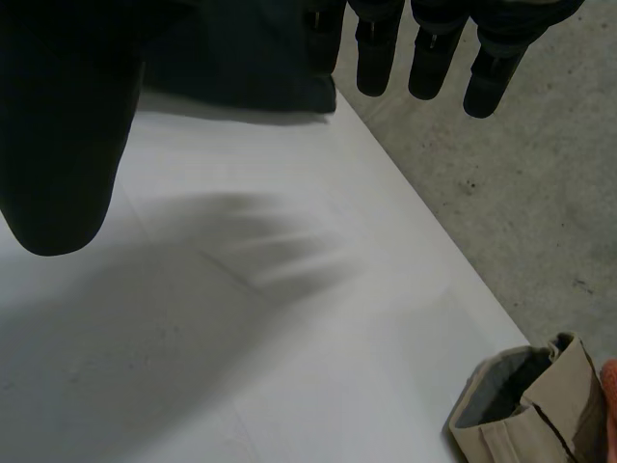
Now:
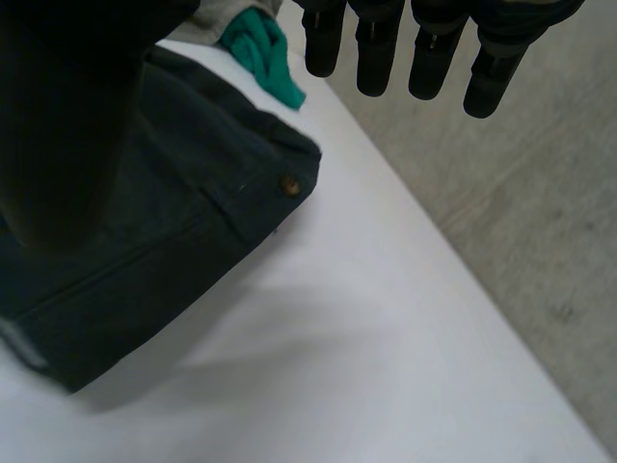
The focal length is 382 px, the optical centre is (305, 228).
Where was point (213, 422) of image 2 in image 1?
[209, 224]
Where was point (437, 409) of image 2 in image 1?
[382, 246]
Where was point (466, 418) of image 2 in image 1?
[403, 255]
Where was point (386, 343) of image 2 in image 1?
[337, 193]
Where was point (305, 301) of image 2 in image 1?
[265, 147]
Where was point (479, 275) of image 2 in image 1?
[399, 160]
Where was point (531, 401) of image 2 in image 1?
[444, 254]
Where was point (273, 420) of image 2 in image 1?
[260, 230]
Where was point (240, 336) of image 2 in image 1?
[215, 162]
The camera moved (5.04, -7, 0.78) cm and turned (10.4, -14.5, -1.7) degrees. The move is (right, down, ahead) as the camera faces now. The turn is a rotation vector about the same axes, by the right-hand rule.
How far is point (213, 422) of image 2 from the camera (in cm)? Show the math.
Match in image 1: (209, 224)
Lens distortion: small
Corrected for the turn = (209, 224) rotated by (-10.4, 14.5, 1.7) degrees = (306, 292)
Parallax in y = 292 - 422 = -130 px
Pixels from centre = 292 - 228 = 64 px
Depth = (focal length × move down - pixels from centre × move ahead) / parallax = (382 × (-7) - 64 × 0.78) / (-130) = (-2674 - 49.92) / (-130) = -2723.92 / (-130) = 21.0 cm
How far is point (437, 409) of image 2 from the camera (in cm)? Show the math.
Match in image 1: (382, 246)
Lens distortion: small
Corrected for the turn = (382, 246) rotated by (-10.4, 14.5, 1.7) degrees = (493, 326)
Parallax in y = 326 - 409 = -83 px
Pixels from centre = 326 - 228 = 98 px
Depth = (focal length × move down - pixels from centre × move ahead) / parallax = (382 × (-7) - 98 × 0.78) / (-83) = (-2674 - 76.44) / (-83) = -2750.44 / (-83) = 33.1 cm
